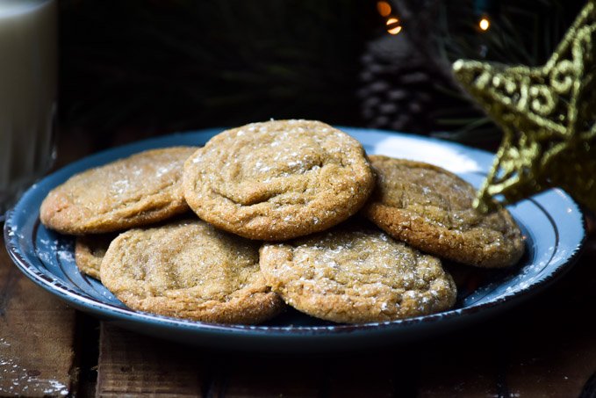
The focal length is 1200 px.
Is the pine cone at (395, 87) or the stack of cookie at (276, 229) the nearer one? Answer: The stack of cookie is the nearer one.
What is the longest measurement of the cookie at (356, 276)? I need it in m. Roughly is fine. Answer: Probably 0.08 m.
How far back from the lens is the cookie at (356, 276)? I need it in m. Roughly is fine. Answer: 0.47 m, roughly.
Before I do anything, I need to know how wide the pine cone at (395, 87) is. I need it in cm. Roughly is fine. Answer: That'd be about 5 cm.
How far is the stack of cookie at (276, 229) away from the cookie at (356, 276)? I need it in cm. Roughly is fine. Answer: Close to 4 cm.
